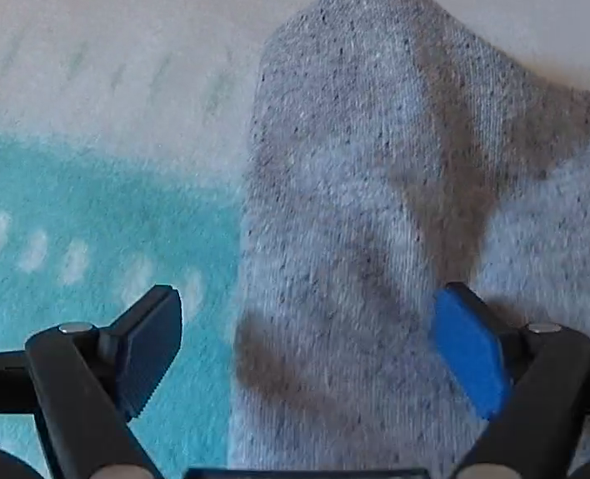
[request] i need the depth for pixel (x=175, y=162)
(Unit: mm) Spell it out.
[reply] One hundred ninety-seven millimetres
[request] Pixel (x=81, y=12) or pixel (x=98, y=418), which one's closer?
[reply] Pixel (x=98, y=418)
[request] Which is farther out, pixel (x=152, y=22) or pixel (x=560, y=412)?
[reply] Pixel (x=152, y=22)
